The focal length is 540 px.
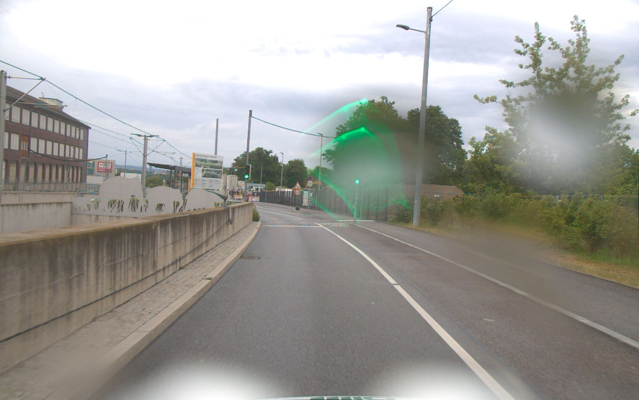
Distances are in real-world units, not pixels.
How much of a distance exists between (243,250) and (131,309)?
765 cm

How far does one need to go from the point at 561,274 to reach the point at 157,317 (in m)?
8.46

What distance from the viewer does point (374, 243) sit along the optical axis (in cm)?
1812

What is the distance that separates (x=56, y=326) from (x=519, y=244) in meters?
16.5

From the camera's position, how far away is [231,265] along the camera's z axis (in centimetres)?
1128

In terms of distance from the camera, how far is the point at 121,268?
6.49 metres

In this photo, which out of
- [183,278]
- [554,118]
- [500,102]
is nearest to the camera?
[183,278]

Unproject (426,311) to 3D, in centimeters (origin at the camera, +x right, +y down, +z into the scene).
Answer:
(139, 150, 737)

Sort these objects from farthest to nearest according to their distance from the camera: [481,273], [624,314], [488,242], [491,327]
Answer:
[488,242], [481,273], [624,314], [491,327]

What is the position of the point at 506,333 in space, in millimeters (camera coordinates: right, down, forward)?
(2112, 1511, 6239)

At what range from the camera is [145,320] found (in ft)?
19.7

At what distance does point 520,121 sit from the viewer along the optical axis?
3243 centimetres

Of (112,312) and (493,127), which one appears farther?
(493,127)

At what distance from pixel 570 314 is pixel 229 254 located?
790 cm

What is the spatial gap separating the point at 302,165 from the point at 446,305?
5026cm

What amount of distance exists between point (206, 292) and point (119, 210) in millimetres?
22050

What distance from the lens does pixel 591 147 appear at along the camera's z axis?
33.4 metres

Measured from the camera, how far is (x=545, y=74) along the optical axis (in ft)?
119

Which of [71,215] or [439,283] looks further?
[71,215]

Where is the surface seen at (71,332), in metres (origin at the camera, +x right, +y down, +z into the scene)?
(-2.42, 1.23, 5.14)

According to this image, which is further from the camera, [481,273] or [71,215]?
[71,215]

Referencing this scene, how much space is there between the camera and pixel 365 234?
2250 centimetres

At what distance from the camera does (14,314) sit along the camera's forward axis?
4083 millimetres
